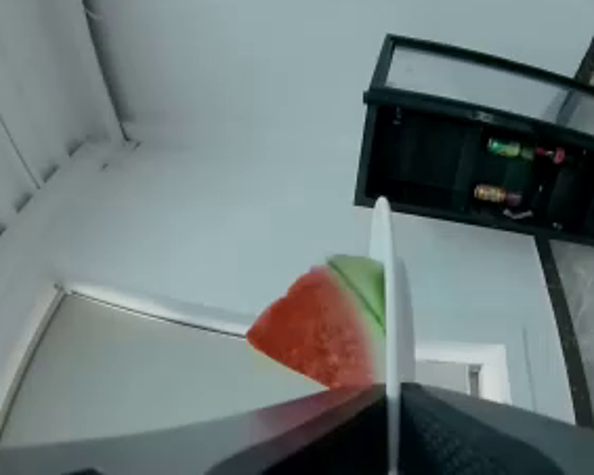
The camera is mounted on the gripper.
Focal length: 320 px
> Is the spot at (x=129, y=143) more distant from the camera than 4 m? Answer yes or no.
no
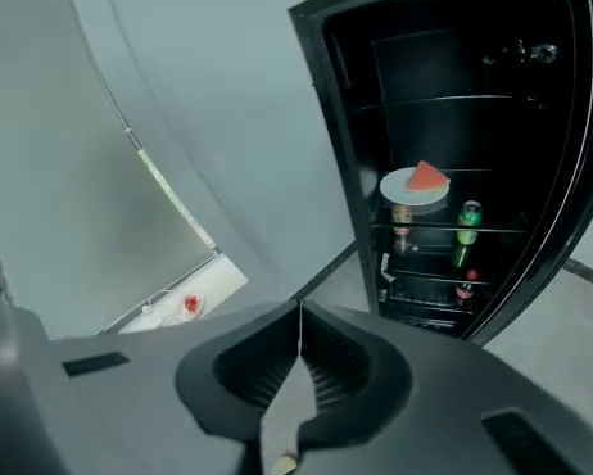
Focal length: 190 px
> Is the spot at (x=272, y=288) more distant from the camera than 0.58 m? Answer yes or no.
yes
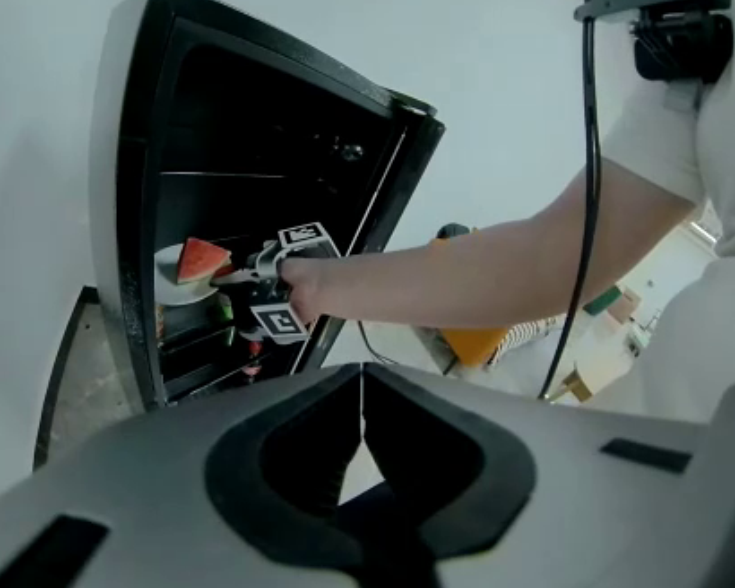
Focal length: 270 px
> Is the spot at (x=416, y=77) more distant from the camera than 2 m? Answer yes or no.
no
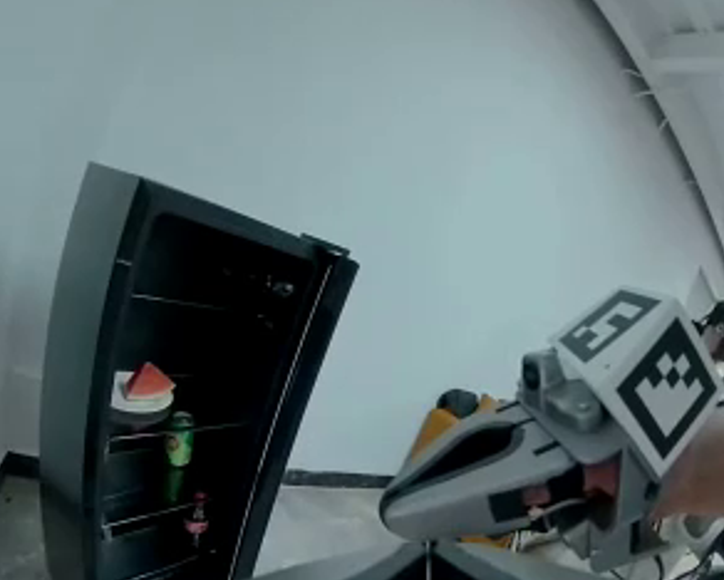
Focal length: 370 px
> Is the spot at (x=437, y=313) more distant from the camera than 1 m? Answer yes or no.
yes
